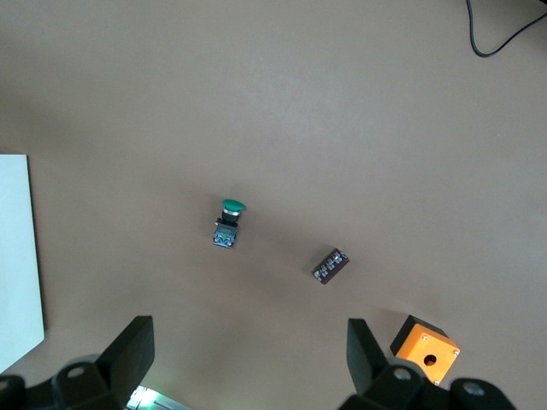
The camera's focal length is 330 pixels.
If a pointer landed on the green cap near (232,205) when it was meant for the small dark block near (337,260), which direction would correct it, left or right?
(A) left
(B) right
(B) right
From the camera's view, the space between the small dark block near (337,260) and the green cap near (232,205) lies on which side of the green cap near (232,205), left or right?
(A) right
(B) left
(A) right
